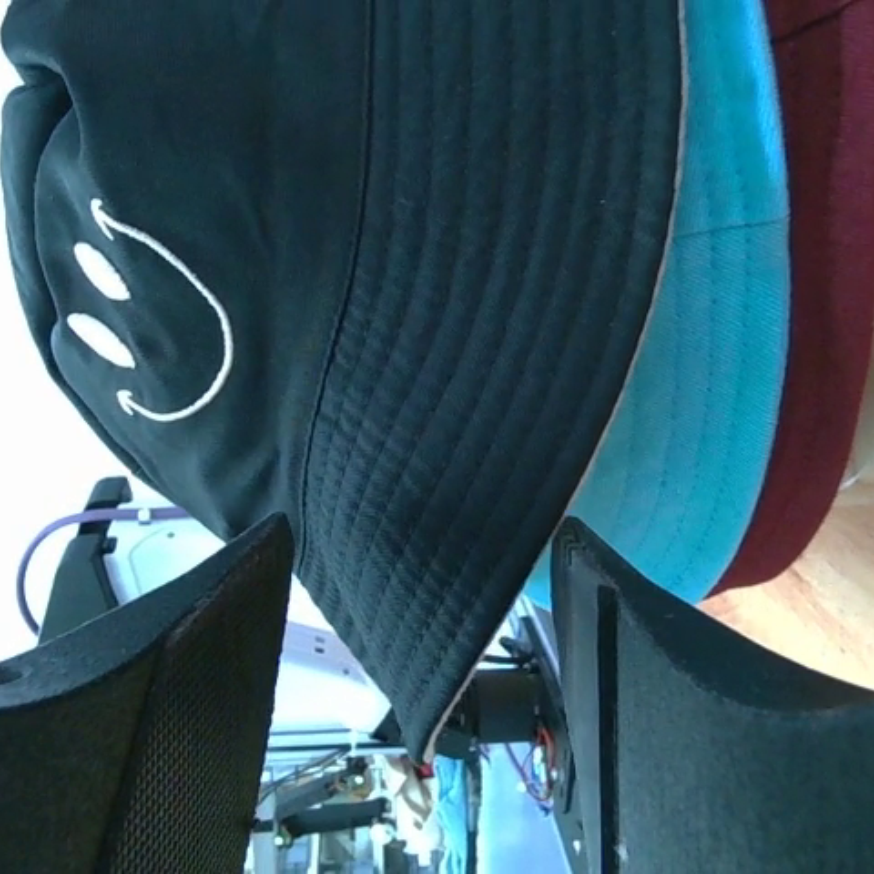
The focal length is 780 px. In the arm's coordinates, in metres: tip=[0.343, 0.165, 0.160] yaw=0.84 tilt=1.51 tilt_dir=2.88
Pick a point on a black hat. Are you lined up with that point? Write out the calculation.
Black hat: at (421, 259)
Spot straight below the gripper: (726, 539)
Error right in the image ≈ 0.024 m, after correcting for the viewing angle (in raw pixels, the point is left of the landing spot)
Error up in the image ≈ 0.045 m
Image right, in the arm's axes = (cos(yaw), sin(yaw)) = (cos(0.84), sin(0.84)) = (0.667, 0.745)
Image up, in the arm's axes = (-sin(yaw), cos(yaw)) = (-0.745, 0.667)
Move = error right × image right + error up × image up = 0.024 × (0.667, 0.745) + 0.045 × (-0.745, 0.667) = (-0.018, 0.048) m
New position = tip + move = (0.343, 0.165) + (-0.018, 0.048) = (0.325, 0.213) m
Length of the move = √((-0.018)² + 0.048²) = 0.051 m
Lined up (within 0.02 m)? 0.051 ≥ 0.02, so no
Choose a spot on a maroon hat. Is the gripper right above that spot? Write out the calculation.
Maroon hat: at (834, 319)
Spot straight below the gripper: (726, 539)
Error right in the image ≈ 0.026 m
Error up in the image ≈ 0.038 m
Image right, in the arm's axes = (cos(yaw), sin(yaw)) = (cos(0.84), sin(0.84)) = (0.667, 0.745)
Image up, in the arm's axes = (-sin(yaw), cos(yaw)) = (-0.745, 0.667)
Move = error right × image right + error up × image up = 0.026 × (0.667, 0.745) + 0.038 × (-0.745, 0.667) = (-0.011, 0.045) m
New position = tip + move = (0.343, 0.165) + (-0.011, 0.045) = (0.332, 0.210) m
Length of the move = √((-0.011)² + 0.045²) = 0.046 m
Lined up (within 0.02 m)? 0.046 ≥ 0.02, so no
